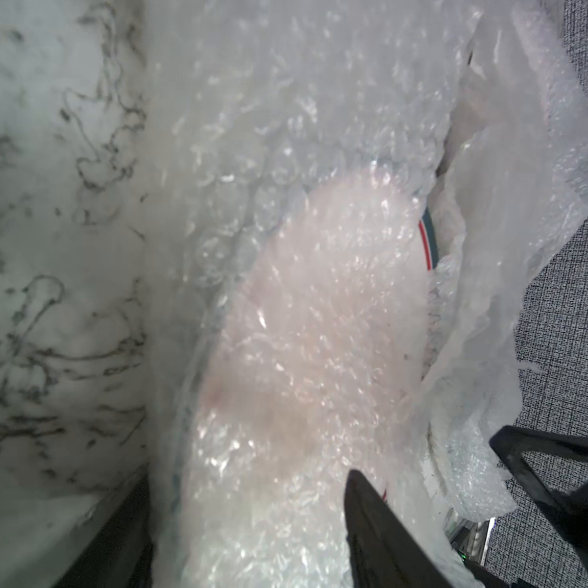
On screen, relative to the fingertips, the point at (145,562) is lower.
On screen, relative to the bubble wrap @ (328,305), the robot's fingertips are lower.
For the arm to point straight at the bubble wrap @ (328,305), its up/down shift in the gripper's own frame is 34 millimeters up.
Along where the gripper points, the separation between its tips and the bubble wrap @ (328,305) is 40 millimeters.
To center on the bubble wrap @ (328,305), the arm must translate right.
